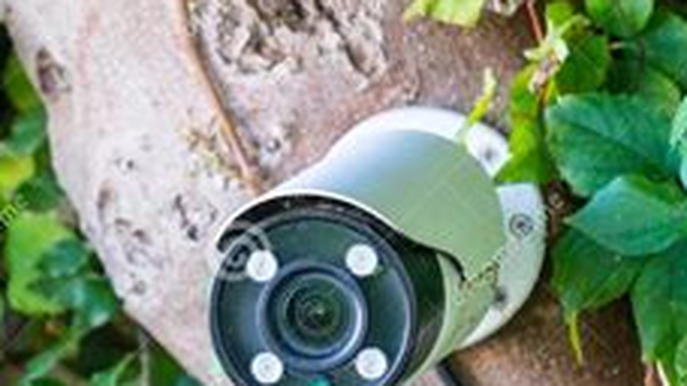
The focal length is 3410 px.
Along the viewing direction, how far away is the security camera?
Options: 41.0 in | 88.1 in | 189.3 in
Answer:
41.0 in
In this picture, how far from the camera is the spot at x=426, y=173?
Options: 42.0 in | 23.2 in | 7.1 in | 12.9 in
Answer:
42.0 in
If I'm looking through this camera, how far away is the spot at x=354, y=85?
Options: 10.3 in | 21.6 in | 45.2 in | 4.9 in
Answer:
45.2 in
